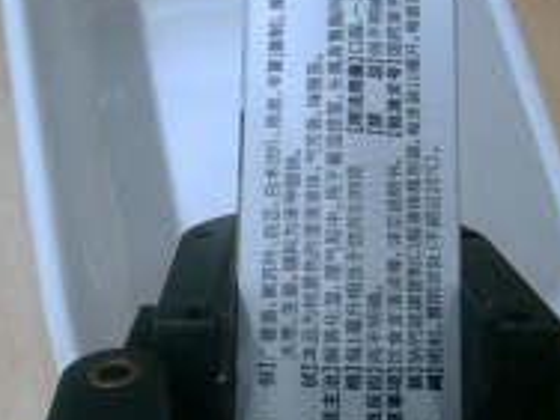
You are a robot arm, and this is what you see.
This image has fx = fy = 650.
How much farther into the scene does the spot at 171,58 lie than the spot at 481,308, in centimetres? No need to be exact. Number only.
29
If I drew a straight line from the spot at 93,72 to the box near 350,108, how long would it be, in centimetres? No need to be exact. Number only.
30
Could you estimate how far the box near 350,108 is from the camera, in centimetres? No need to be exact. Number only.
9
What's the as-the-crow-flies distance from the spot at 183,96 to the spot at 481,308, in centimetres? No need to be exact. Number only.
30
